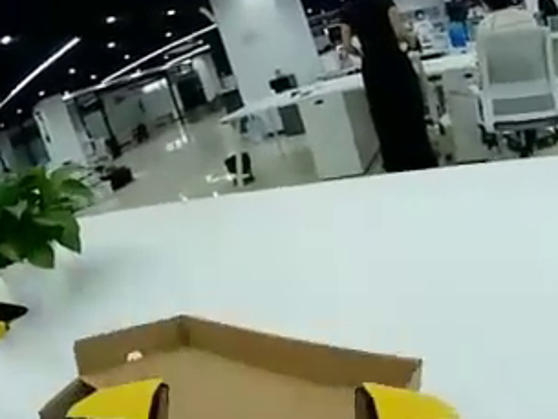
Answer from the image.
Operator: What's the depth of pixel (507, 63) in this frame?
A: 170 cm
B: 117 cm
C: 245 cm
Robot: A
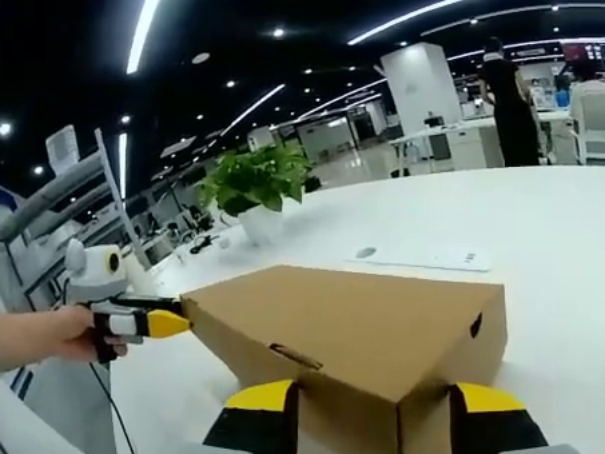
Operator: What's the depth of pixel (341, 126) in this frame?
A: 162 cm
B: 248 cm
C: 583 cm
D: 380 cm
Robot: C
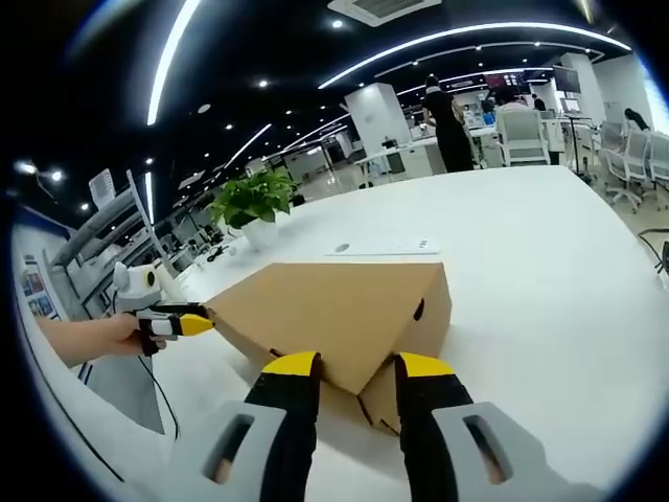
Operator: What's the depth of the box at (335, 309) in this frame?
A: 17 cm
B: 10 cm
Robot: A
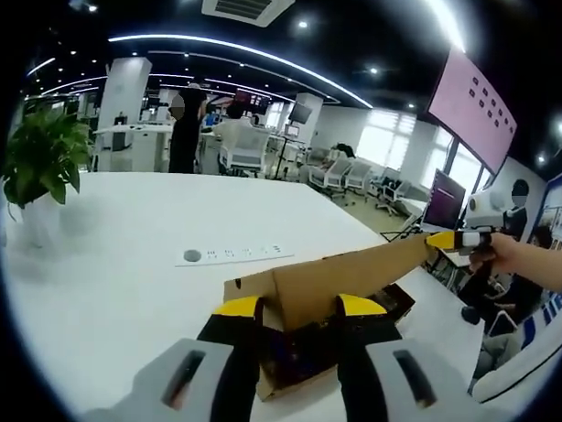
Operator: What's the depth of the brown cardboard shoe box lid at (357, 269) in this frame?
A: 62 cm
B: 13 cm
C: 22 cm
D: 37 cm
Robot: B
